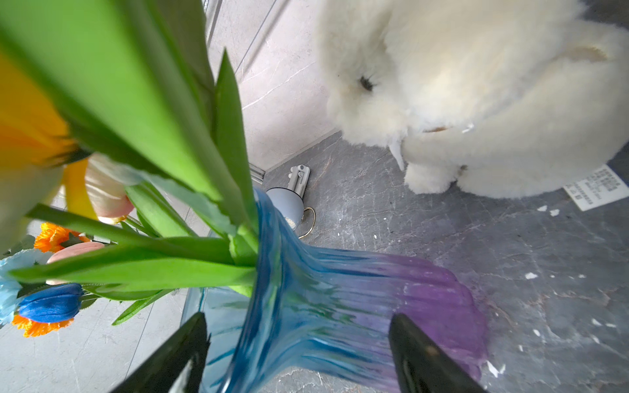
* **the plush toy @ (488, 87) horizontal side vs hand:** right
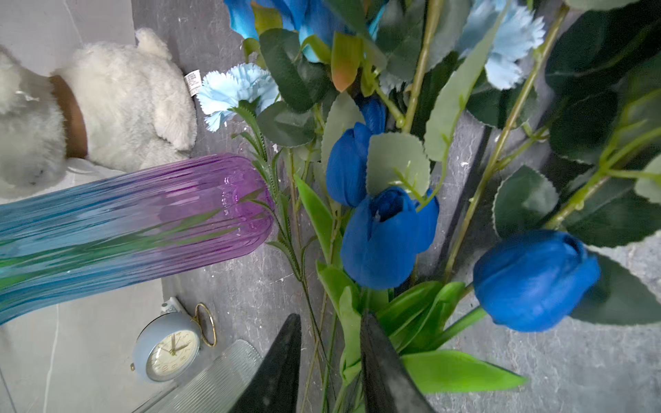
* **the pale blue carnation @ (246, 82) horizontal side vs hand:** left
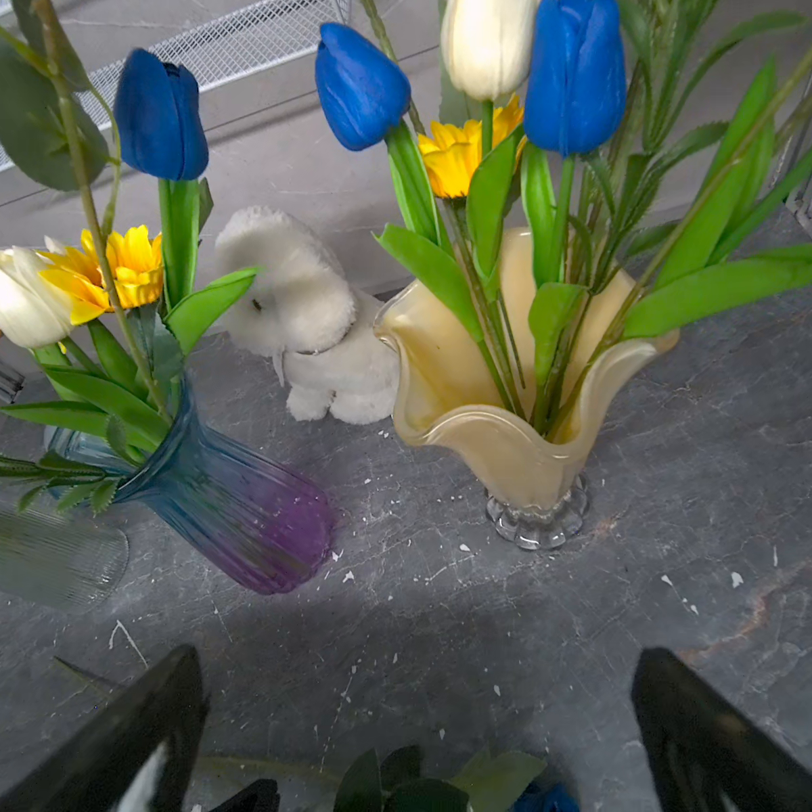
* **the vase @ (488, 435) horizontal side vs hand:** right
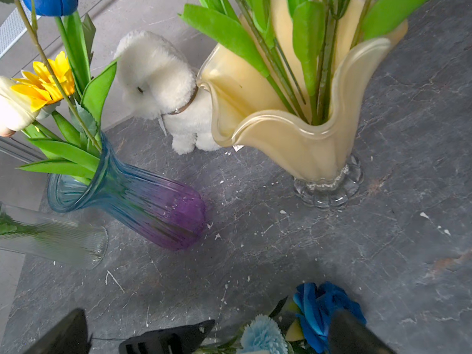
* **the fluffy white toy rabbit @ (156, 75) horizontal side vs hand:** left
